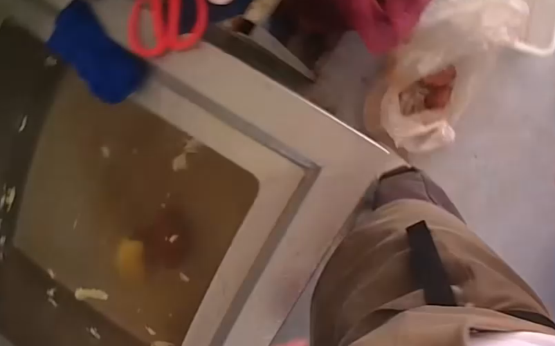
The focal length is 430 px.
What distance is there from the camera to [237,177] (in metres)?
0.641

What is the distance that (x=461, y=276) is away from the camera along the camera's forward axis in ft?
1.437

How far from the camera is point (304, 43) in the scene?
1.208 meters

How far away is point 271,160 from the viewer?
0.471 metres

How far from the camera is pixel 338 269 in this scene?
0.701 meters

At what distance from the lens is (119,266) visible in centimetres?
71.9

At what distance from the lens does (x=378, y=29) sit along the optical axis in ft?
2.947

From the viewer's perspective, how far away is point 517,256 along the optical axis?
3.866 ft

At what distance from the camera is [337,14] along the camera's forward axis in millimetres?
1032
